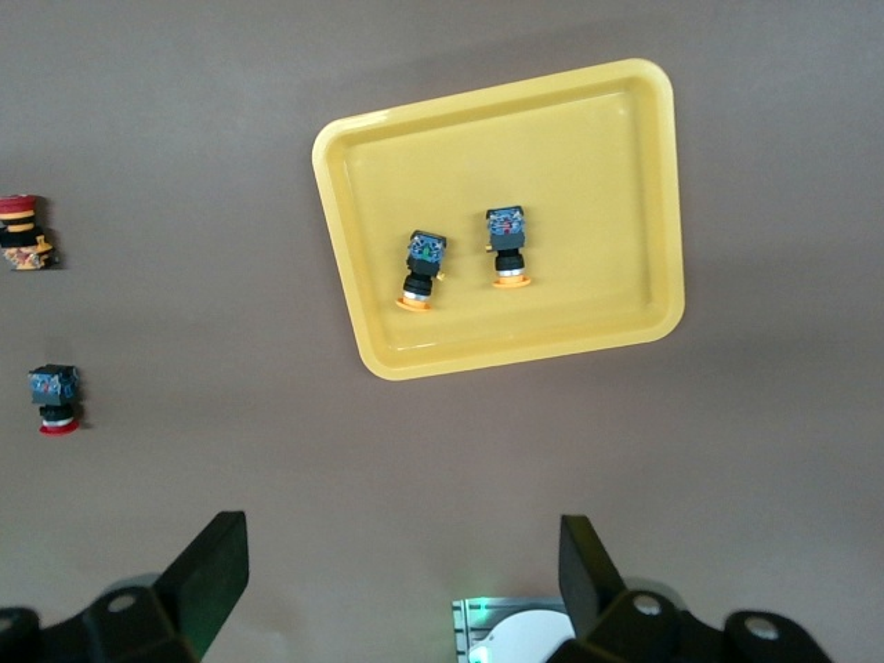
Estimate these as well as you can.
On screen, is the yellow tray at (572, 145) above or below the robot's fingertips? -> In the image, the yellow tray at (572, 145) is above the robot's fingertips.
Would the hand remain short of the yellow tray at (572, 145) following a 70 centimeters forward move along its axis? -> No
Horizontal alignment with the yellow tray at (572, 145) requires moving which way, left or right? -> I'm going with right.
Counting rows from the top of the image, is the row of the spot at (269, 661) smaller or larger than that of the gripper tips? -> The row number is larger for the spot at (269, 661).
